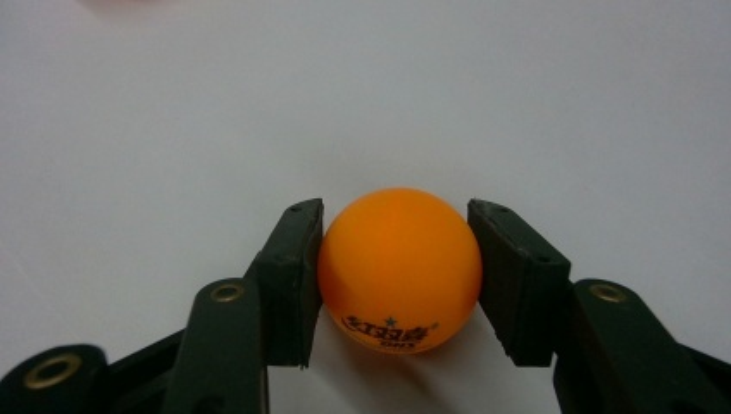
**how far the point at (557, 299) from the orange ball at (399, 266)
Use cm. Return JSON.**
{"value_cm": 3.0}

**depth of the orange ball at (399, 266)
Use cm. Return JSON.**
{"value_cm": 6.8}

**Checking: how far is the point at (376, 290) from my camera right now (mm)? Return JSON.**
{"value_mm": 68}

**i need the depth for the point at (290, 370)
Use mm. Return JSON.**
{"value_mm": 101}

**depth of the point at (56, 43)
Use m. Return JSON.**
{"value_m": 0.162}

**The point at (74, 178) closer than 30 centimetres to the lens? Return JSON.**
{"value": true}

